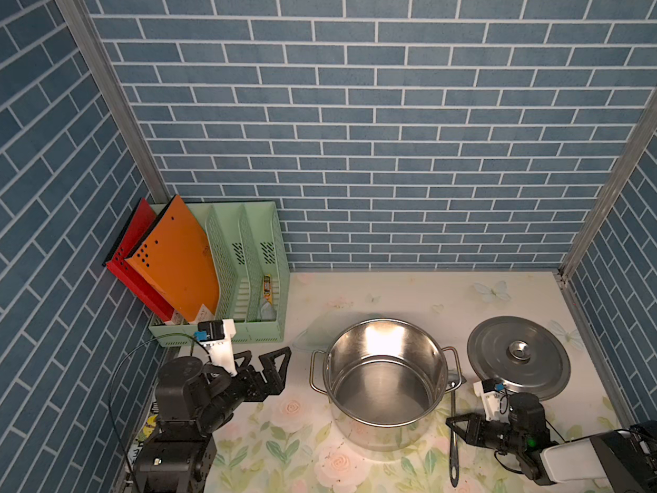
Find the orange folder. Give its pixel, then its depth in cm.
(179, 264), 101.7 cm
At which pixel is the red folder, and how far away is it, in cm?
(144, 215), 91.7 cm
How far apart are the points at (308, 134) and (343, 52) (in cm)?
19.4
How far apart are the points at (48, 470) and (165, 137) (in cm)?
73.8
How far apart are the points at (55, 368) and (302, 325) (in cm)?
55.2
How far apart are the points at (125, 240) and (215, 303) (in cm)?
25.8
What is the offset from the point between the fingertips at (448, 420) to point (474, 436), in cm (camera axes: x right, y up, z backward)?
3.4, -0.2, 10.5
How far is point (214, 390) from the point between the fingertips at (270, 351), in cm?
14.2
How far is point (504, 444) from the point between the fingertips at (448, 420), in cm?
14.6
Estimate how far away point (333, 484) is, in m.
0.83
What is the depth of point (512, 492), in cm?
82.4
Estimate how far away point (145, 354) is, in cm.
98.1
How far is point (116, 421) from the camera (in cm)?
86.5
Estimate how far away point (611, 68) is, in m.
0.82
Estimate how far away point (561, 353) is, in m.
1.04
